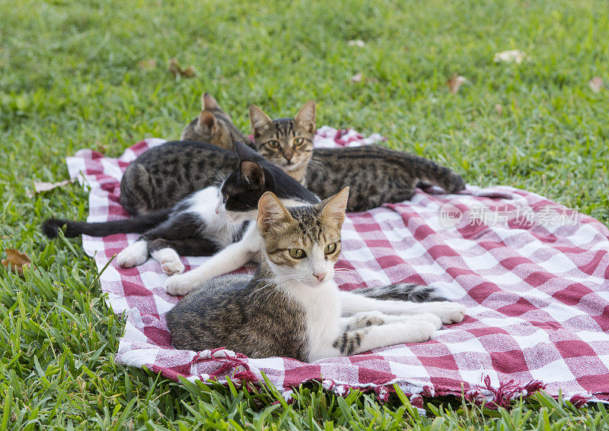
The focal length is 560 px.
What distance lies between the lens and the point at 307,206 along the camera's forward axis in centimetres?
300

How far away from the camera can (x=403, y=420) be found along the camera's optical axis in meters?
2.30

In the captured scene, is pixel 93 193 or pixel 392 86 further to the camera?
pixel 392 86

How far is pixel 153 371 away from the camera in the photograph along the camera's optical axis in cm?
253

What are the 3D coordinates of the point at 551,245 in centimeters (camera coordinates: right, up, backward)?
(169, -20, -382)

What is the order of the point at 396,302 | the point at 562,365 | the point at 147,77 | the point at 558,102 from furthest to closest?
the point at 147,77
the point at 558,102
the point at 396,302
the point at 562,365

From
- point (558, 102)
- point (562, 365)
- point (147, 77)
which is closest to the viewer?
point (562, 365)

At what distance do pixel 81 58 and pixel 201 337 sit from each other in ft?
19.5

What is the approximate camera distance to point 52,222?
391 centimetres

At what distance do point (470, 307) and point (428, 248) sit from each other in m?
0.73

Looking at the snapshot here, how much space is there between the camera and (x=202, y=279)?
11.2 ft

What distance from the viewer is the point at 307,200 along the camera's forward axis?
3.63m

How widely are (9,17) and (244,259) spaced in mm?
6664

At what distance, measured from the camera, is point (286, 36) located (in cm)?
769

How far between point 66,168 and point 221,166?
5.73 feet

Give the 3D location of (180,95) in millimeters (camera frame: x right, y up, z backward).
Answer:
(-1468, 1418, -6598)

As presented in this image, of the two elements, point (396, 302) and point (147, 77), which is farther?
point (147, 77)

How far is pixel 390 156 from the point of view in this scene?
4.75m

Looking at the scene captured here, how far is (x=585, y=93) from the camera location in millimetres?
6121

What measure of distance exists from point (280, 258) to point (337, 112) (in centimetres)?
374

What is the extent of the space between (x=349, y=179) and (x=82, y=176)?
7.51 feet

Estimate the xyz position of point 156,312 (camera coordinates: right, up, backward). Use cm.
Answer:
(-85, -55, -321)

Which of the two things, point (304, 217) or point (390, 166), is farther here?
point (390, 166)
